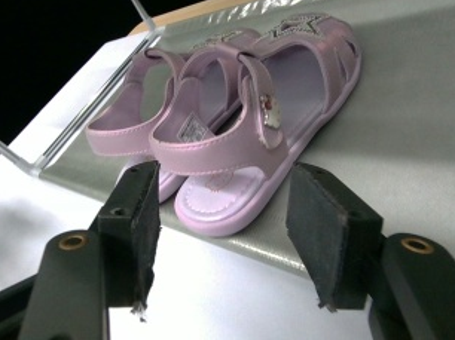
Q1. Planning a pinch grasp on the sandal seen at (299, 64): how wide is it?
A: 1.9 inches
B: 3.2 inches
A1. B

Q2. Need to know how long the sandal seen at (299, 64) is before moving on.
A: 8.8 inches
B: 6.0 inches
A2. B

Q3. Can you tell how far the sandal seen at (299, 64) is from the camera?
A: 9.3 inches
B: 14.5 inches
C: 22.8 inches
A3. A

